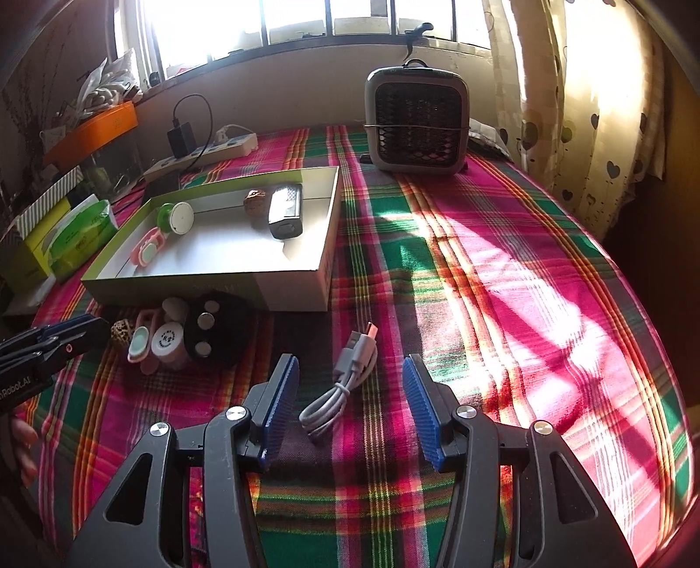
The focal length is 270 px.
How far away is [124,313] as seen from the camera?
0.583 feet

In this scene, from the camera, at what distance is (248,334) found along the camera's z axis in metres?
0.159

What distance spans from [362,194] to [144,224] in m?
0.262

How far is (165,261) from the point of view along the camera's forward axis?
0.718 feet

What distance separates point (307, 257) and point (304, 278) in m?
0.060

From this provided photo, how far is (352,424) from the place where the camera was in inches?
4.73

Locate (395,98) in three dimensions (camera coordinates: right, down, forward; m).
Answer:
(0.050, -0.209, 0.229)

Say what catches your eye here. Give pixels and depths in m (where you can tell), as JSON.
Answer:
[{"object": "coiled usb cable", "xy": [345, 380]}, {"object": "box", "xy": [210, 286], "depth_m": 0.152}]

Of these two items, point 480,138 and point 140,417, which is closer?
point 140,417

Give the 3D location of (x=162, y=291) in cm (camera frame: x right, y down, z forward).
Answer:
(-13.3, -0.1, 16.0)

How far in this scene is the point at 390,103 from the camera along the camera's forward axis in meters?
0.234

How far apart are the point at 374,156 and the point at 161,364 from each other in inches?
11.77

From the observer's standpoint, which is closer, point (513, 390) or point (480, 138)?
point (513, 390)

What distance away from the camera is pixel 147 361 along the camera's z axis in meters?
0.137

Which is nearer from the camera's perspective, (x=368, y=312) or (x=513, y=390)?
(x=513, y=390)

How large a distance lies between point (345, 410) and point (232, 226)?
204 millimetres

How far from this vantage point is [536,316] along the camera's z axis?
152 mm

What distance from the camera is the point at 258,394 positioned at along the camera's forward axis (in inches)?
3.33
